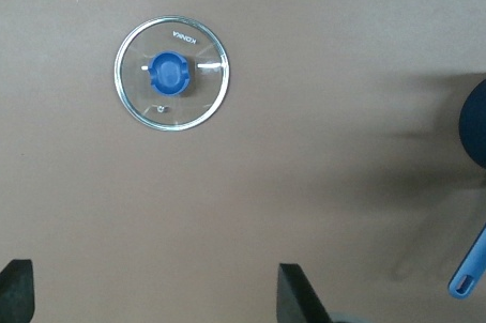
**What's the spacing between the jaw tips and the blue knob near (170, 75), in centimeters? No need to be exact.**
44 cm.

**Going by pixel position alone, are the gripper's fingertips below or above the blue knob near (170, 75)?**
Below.

